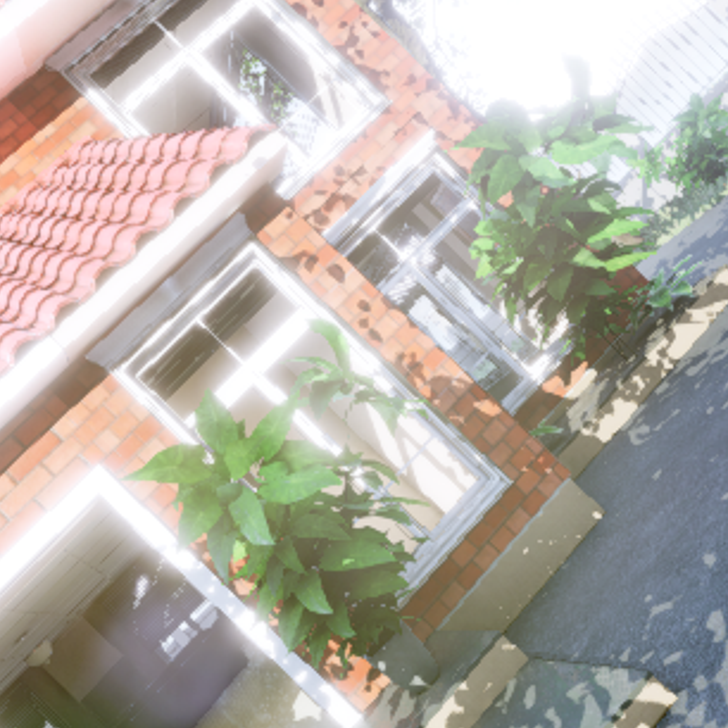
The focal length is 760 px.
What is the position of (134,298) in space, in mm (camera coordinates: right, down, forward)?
(-1458, -392, 4827)

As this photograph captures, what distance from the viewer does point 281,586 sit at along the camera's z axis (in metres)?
3.60

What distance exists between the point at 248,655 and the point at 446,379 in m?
8.11

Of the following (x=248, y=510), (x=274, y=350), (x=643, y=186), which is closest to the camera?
(x=248, y=510)

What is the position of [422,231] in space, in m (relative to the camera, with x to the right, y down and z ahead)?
(0.67, -1.56, 10.33)

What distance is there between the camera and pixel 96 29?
787 centimetres

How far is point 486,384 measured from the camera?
1170 cm

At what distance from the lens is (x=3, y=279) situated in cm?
536

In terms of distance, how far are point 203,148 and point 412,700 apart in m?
3.85

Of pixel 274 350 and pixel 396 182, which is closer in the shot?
pixel 274 350

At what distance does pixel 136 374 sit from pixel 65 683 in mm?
12365

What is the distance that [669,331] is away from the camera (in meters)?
7.15

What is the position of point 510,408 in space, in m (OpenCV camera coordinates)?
(1.38, 0.48, 7.66)

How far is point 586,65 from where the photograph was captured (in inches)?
289

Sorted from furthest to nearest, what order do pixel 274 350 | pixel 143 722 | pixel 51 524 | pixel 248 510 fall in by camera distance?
pixel 143 722 > pixel 274 350 > pixel 51 524 > pixel 248 510

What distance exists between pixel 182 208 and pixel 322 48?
3.95 meters

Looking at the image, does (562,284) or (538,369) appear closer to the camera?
(562,284)

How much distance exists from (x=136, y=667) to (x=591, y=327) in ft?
38.0

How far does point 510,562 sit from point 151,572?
40.1ft

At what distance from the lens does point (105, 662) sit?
573 inches

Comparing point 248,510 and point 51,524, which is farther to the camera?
point 51,524

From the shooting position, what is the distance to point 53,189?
6516mm

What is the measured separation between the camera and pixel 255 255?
17.2ft
